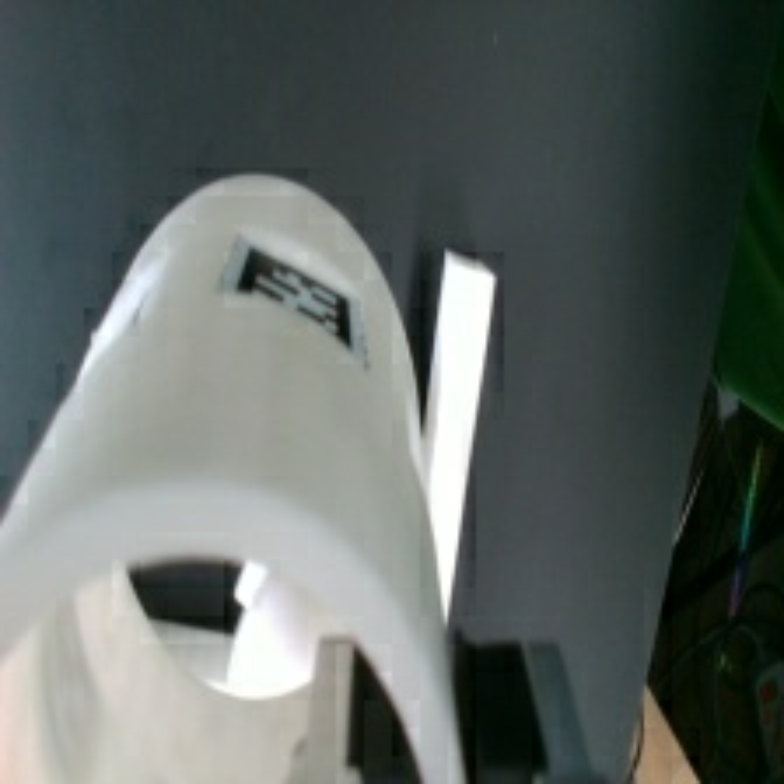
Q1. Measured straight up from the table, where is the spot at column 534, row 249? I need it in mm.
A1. 0 millimetres

